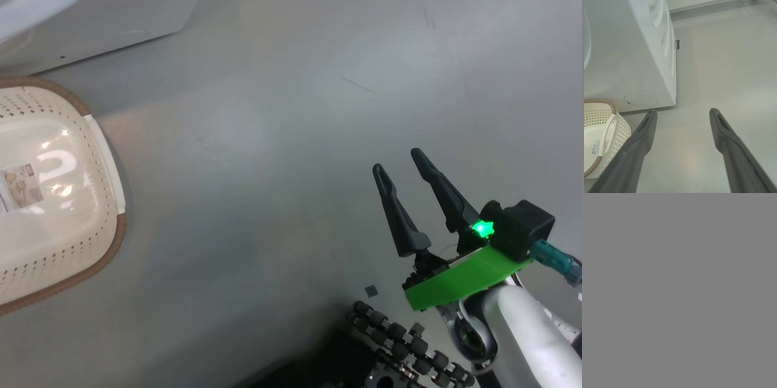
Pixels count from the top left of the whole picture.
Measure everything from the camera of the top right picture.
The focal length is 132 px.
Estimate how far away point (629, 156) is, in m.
0.065
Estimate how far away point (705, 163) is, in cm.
38.8
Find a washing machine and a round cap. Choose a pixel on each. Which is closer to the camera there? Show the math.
Washing machine: pixel (641, 53), depth ≈ 28.7 cm
Round cap: pixel (640, 100), depth ≈ 44.8 cm
Depths: 28.7 < 44.8
Closer: washing machine
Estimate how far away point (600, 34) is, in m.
0.244
